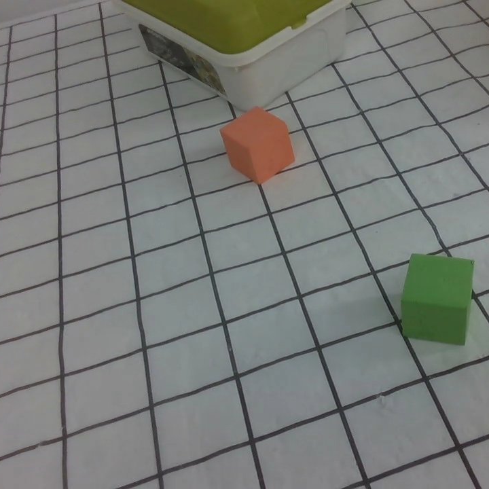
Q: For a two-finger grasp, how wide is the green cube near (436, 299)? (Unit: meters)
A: Something like 0.036 meters.
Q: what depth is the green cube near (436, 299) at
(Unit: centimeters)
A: I'd estimate 32.0 centimeters.
